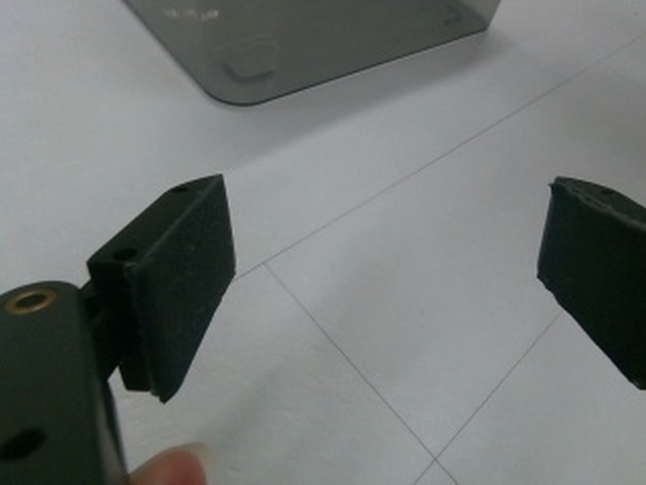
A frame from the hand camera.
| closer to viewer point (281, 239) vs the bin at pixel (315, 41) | point (281, 239) |
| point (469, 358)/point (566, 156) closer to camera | point (469, 358) |
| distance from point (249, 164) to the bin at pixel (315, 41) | 3 inches |
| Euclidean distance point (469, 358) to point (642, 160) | 8 inches |
